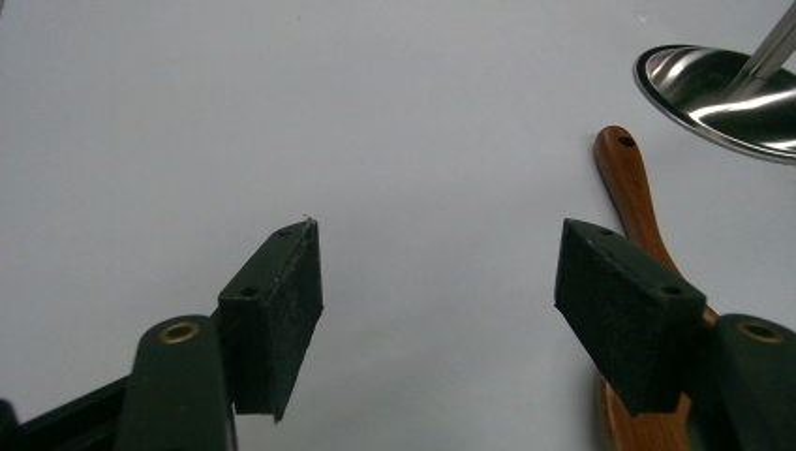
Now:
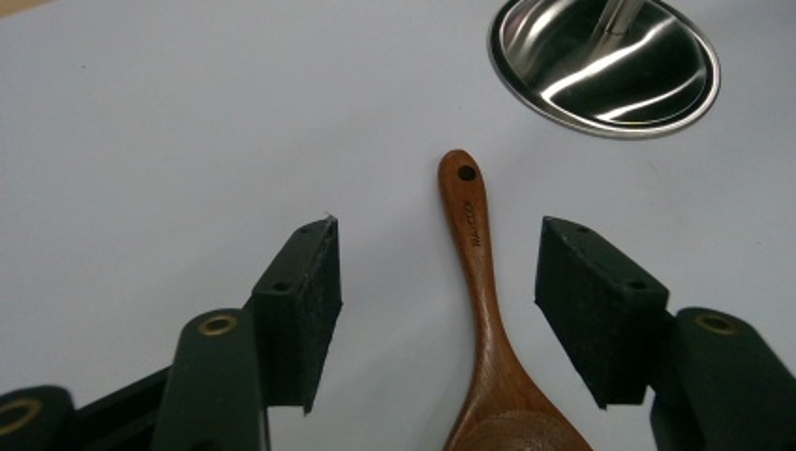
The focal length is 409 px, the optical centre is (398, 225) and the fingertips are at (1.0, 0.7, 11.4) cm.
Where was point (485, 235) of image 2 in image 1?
[645, 187]
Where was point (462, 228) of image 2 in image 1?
[625, 176]
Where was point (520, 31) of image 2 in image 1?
[667, 64]
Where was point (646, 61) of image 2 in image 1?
[793, 105]
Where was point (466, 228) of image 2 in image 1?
[629, 177]
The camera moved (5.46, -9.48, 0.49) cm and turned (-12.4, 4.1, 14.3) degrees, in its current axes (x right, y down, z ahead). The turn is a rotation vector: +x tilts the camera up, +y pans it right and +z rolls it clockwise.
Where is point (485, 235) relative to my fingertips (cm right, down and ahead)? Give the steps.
Same point in image 1: (645, 187)
Lens distortion: small
With the camera's turn undone = (645, 187) rotated by (12.4, -4.1, -14.3) degrees = (592, 40)
Shift in y = 40 - 235 = -195 px
Pixels from centre = 40 - 225 = -185 px
Depth = (focal length * move down - pixels from centre * move ahead) / shift = (409 * (-9.48) - (-185) * 0.49) / (-195) = (-3877.32 - (-90.65)) / (-195) = -3786.67 / (-195) = 19.4 cm
Right of the camera = (x - centre x) * depth / focal length = (485 - 398) * 19.4 / 409 = 4.1 cm
Down from the camera = (y - centre y) * depth / focal length = (235 - 225) * 19.4 / 409 = 0.5 cm
From the fingertips = (right, down, depth) - fingertips = (4.1, 0.5, 19.4) - (1.0, 0.7, 11.4) = (3.1, -0.2, 8.0) cm
If I closed now, would that point be between the fingertips? no
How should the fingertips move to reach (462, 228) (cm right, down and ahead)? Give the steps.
Same point in image 1: (625, 176)
Lens distortion: small
With the camera's turn undone = (625, 176) rotated by (12.4, -4.1, -14.3) degrees = (571, 33)
Shift in y = 33 - 228 = -195 px
Pixels from centre = 33 - 225 = -192 px
Depth = (focal length * move down - pixels from centre * move ahead) / shift = (409 * (-9.48) - (-192) * 0.49) / (-195) = (-3877.32 - (-94.08)) / (-195) = -3783.24 / (-195) = 19.4 cm
Right of the camera = (x - centre x) * depth / focal length = (462 - 398) * 19.4 / 409 = 3.0 cm
Down from the camera = (y - centre y) * depth / focal length = (228 - 225) * 19.4 / 409 = 0.1 cm
From the fingertips = (right, down, depth) - fingertips = (3.0, 0.1, 19.4) - (1.0, 0.7, 11.4) = (2.0, -0.6, 8.0) cm
If I closed now, would that point be between the fingertips? no
